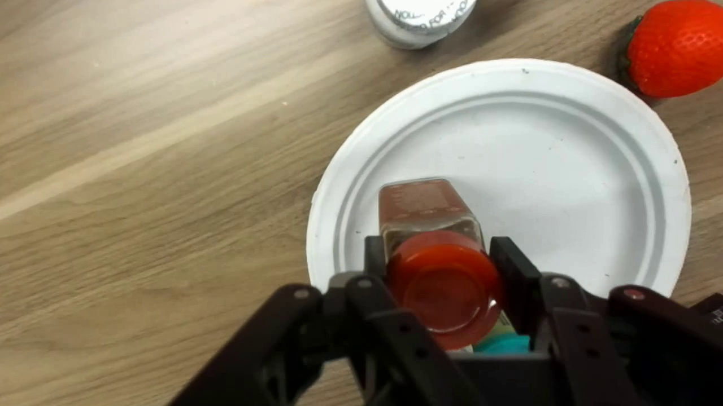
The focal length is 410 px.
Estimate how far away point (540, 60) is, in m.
0.20
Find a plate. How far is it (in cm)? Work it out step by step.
Pixel: (553, 151)
Edges: (325, 172), (687, 181)
Size in pixels = √((687 - 325)² + (181 - 172)²) = 362 px
Real size ≈ 19.7 cm
Distance from the camera = focal length × real size / size in pixels = 410 × 19.7 / 362 = 22.3 cm
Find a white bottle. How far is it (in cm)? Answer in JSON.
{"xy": [413, 23], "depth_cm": 14.7}
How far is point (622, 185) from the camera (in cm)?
24.0
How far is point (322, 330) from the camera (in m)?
0.11
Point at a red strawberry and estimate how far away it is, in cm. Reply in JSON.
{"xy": [671, 61], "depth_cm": 19.0}
